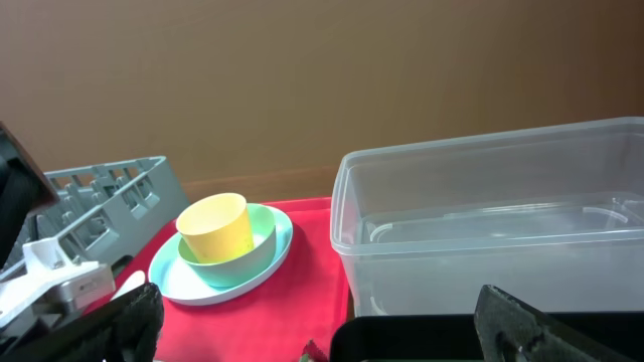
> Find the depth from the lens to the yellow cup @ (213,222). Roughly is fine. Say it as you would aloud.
fourteen inches
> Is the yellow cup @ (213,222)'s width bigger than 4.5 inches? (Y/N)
N
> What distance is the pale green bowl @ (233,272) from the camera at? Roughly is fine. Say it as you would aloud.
fourteen inches
